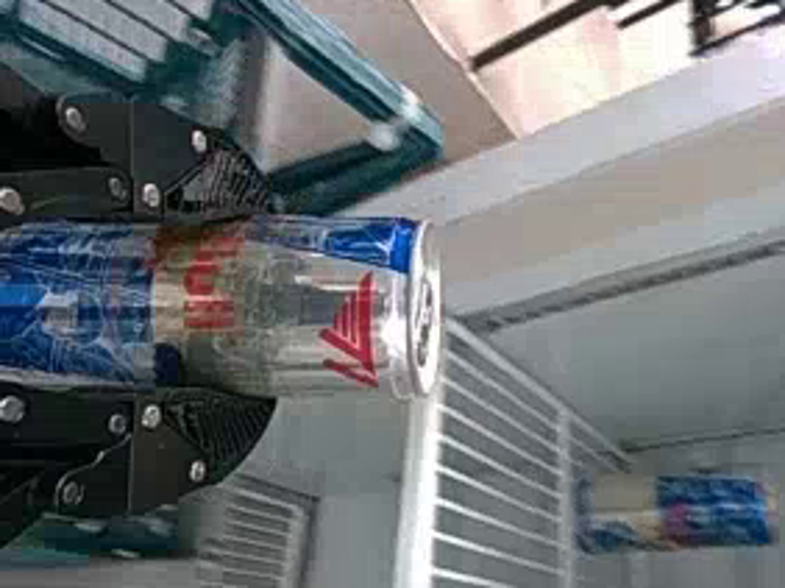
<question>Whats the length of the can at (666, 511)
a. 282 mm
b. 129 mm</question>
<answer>b.</answer>
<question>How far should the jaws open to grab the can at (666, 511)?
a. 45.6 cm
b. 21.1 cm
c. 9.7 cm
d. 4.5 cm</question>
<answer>d.</answer>
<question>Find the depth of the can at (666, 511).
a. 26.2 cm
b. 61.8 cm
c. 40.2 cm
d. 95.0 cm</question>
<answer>c.</answer>
